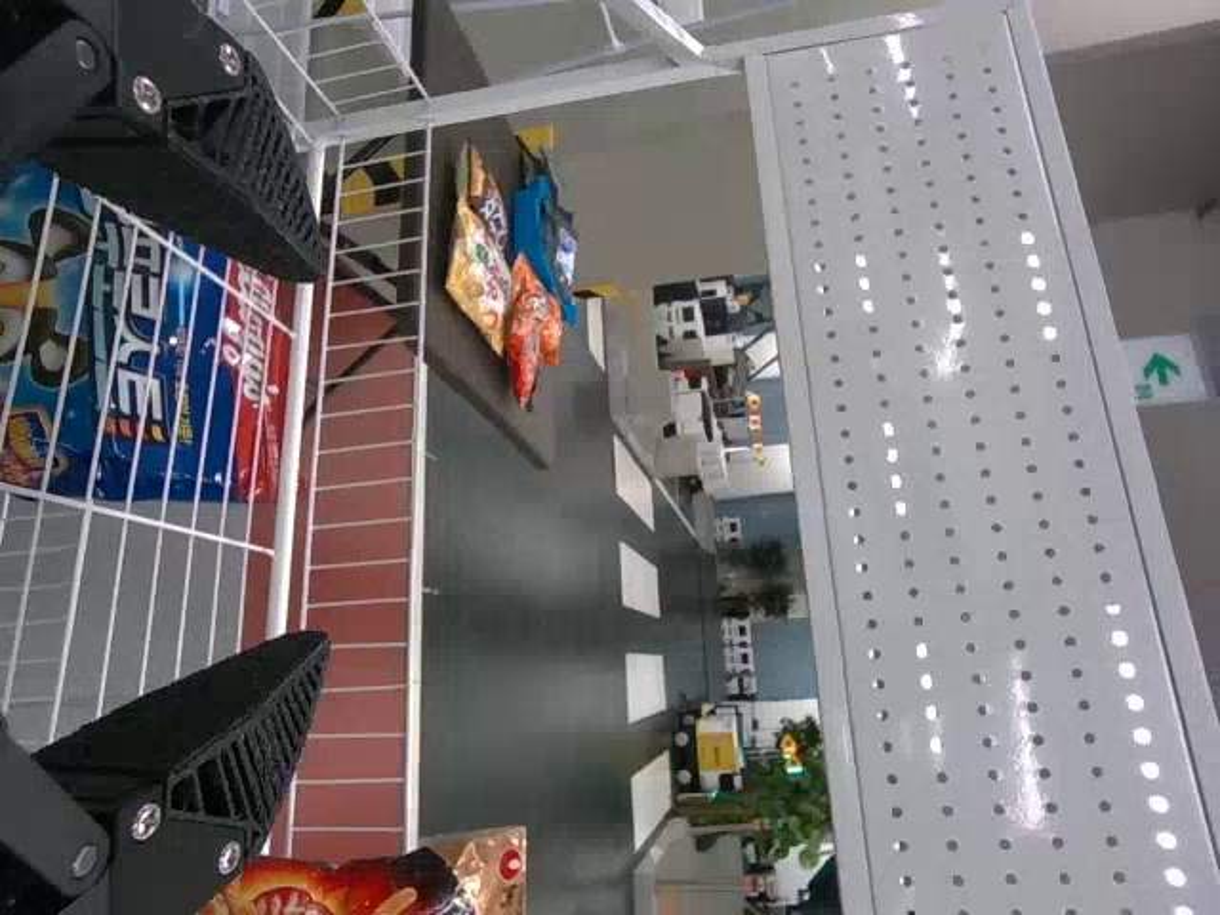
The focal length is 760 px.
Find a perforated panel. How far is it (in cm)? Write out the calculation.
Pixel: (992, 458)
Edge pixels: (799, 490), (1146, 450)
Apparent size = sqrt((1146 - 799)**2 + (490 - 450)**2) = 349 px
Physical size ~ 18.8 cm
Depth = focal length * physical size / apparent size = 760 * 18.8 / 349 = 40.9 cm
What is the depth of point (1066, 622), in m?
0.39
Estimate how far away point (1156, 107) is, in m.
1.83
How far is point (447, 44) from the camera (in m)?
1.43
